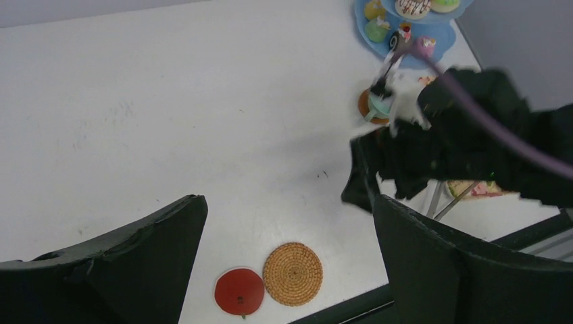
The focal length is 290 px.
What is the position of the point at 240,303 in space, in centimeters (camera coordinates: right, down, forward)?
(-8.4, 23.7, 50.0)

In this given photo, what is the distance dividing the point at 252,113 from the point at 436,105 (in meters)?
0.401

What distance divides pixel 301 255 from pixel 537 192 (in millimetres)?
374

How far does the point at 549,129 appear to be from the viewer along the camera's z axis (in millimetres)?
243

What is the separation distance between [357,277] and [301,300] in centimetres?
11.5

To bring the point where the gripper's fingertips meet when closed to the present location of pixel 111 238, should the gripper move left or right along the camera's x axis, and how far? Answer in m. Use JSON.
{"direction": "left", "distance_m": 0.053}

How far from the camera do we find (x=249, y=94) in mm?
620

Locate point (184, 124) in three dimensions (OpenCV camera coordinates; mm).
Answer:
(-209, -80, 580)

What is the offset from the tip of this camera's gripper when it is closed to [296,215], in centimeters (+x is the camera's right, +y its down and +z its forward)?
(1.5, 7.8, 41.0)

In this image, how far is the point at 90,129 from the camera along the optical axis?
55.2 cm

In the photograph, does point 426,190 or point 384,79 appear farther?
point 426,190

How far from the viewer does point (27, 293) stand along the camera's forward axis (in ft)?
0.167

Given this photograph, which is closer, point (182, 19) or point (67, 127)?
point (67, 127)

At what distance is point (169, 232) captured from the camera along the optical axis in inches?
4.22

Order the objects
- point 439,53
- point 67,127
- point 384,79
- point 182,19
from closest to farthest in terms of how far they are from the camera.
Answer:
1. point 384,79
2. point 67,127
3. point 182,19
4. point 439,53

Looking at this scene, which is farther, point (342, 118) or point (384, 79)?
point (342, 118)

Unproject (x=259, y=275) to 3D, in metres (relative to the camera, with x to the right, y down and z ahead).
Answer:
(-0.054, 0.196, 0.520)

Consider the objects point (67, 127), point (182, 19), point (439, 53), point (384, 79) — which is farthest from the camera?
point (439, 53)

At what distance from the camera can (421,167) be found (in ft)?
1.099

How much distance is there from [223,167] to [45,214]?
1.025 feet

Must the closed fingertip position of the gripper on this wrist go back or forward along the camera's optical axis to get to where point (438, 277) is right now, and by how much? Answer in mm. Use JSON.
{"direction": "back", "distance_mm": 66}

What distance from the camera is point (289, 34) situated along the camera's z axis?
2.229 ft

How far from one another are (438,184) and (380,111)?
0.203 meters

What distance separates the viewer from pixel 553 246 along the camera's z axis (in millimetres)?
619

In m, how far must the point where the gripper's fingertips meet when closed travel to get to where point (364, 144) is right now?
0.224

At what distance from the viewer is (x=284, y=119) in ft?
2.016

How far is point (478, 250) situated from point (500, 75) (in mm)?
229
